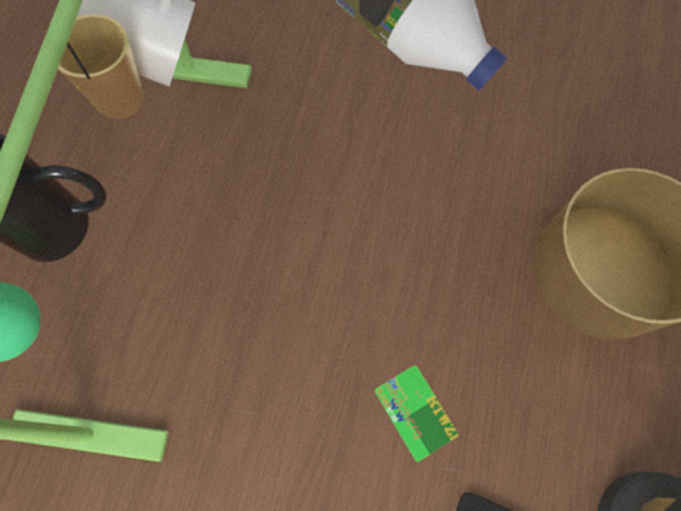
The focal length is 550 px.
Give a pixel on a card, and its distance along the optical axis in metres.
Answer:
(416, 413), 0.596 metres

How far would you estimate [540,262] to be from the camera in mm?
634

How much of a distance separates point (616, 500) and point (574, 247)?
0.908 ft

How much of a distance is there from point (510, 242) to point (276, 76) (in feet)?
1.221

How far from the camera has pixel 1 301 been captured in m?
0.376

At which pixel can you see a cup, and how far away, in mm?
[97, 54], 534 mm

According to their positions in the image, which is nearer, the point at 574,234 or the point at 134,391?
the point at 134,391

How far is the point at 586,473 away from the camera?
0.581 meters

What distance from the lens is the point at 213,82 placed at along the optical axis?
0.726 m

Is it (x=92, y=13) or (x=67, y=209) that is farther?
(x=92, y=13)

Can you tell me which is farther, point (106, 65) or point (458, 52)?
point (106, 65)

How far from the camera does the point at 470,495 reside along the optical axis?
1.848 feet

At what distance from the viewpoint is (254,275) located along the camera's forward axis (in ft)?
2.113

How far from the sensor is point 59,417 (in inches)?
22.61

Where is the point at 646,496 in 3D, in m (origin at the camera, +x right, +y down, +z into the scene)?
(0.299, 0.236, 0.542)

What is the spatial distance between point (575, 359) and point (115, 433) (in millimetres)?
502

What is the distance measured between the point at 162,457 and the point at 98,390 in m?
0.102

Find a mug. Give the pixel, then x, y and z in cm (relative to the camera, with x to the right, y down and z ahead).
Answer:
[48, 211], at (-23.0, -3.5, 43.7)

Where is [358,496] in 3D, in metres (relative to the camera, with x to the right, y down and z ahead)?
(0.018, 0.247, 0.568)

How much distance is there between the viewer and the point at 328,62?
2.451ft
